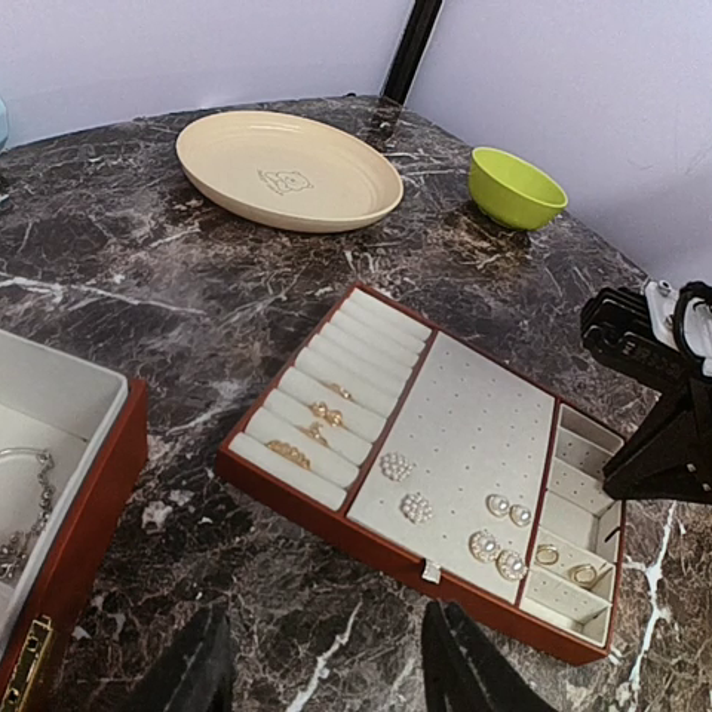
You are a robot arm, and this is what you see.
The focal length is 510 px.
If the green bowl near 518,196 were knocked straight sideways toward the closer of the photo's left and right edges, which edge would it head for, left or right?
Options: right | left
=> right
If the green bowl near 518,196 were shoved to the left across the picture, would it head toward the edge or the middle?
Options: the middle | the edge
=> the middle
